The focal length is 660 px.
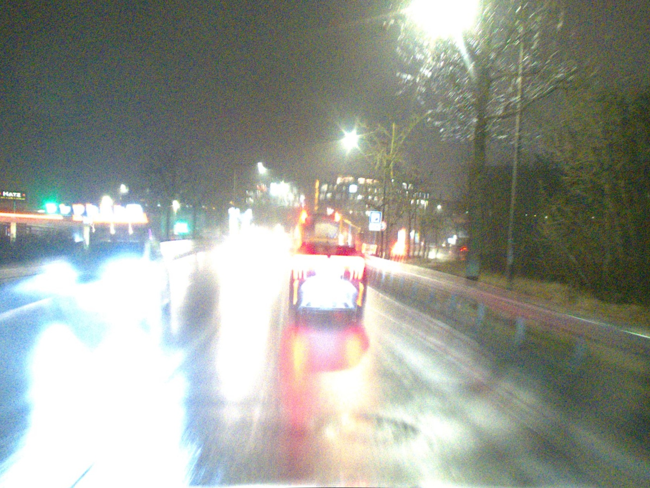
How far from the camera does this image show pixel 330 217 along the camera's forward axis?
35.5 metres

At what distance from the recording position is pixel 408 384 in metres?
7.35

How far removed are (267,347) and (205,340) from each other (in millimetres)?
1152

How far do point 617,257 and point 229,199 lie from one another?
155 feet

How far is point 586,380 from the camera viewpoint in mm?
7303

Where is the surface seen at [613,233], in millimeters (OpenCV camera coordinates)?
(9114, -323, 20580)

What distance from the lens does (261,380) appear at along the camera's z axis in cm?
742

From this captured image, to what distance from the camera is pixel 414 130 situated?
25.6 meters

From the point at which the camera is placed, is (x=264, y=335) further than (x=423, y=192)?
No

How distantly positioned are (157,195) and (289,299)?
26.2 m

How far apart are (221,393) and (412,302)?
1075 centimetres

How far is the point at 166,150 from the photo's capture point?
125 feet

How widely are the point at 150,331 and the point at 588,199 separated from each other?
14397 millimetres

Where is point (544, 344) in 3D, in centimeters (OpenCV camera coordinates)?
(355, 155, 1054)

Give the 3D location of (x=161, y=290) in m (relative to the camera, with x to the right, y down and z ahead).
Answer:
(-3.38, 0.92, 13.63)

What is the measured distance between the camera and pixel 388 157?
2613 cm

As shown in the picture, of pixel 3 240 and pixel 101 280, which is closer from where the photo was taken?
pixel 101 280

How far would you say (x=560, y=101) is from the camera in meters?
16.2

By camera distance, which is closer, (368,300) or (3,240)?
(368,300)

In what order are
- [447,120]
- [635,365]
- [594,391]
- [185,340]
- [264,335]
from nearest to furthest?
[635,365]
[594,391]
[185,340]
[264,335]
[447,120]

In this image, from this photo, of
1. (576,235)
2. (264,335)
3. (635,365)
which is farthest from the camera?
(576,235)

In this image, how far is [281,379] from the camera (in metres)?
7.40

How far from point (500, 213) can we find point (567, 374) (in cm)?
2754
